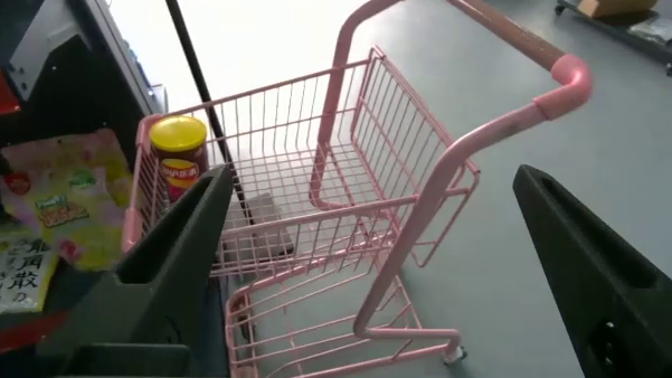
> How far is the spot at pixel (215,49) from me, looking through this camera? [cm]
241 centimeters
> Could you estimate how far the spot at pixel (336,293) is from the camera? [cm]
116 centimeters
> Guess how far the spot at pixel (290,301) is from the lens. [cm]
109 centimeters
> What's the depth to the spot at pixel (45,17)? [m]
0.50 meters
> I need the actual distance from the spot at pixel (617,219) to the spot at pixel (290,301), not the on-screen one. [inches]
50 inches
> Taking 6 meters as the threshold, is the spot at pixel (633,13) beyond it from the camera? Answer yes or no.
no
